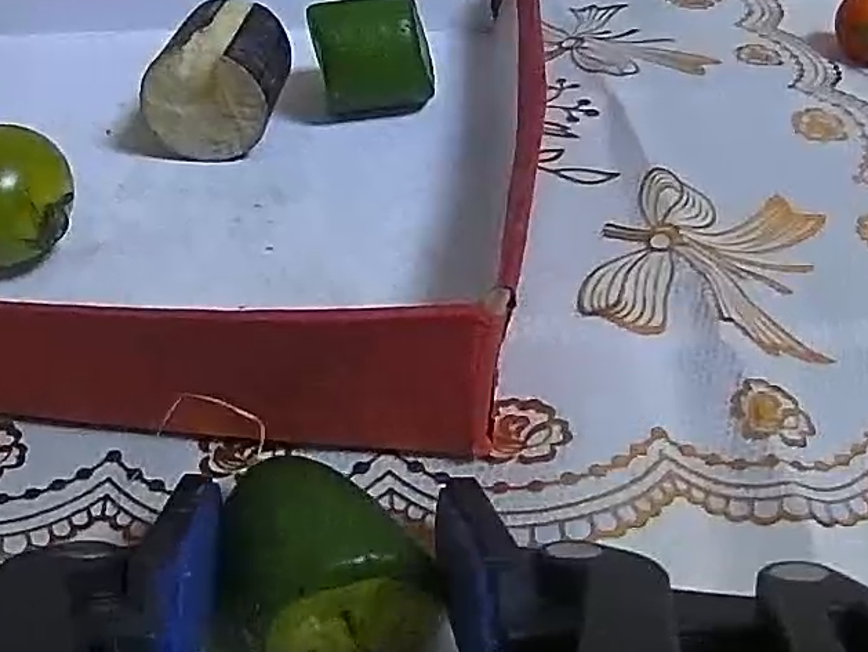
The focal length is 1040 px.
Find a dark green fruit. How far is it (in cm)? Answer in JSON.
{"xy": [327, 590], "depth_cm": 12.1}
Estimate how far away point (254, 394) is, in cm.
18.3
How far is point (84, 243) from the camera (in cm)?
24.8
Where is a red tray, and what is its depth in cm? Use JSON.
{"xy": [159, 315], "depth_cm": 17.3}
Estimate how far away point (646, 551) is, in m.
0.168
